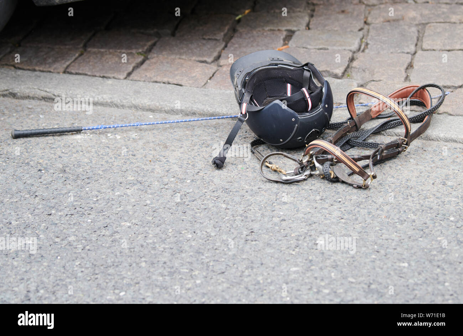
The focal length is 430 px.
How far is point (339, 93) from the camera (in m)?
3.05
